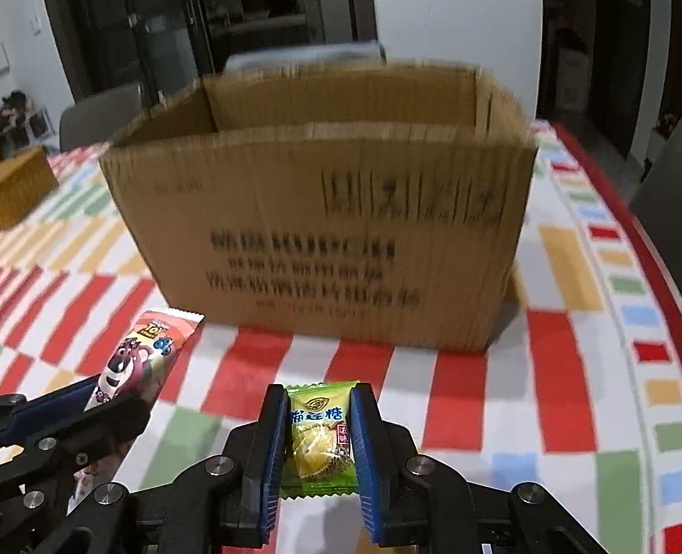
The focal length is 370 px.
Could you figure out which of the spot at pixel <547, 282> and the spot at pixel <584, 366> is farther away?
spot at pixel <547, 282>
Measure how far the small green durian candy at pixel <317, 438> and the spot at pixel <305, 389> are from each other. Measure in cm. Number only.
1.9
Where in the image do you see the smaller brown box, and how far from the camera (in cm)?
<5, 193>, 45.9 centimetres
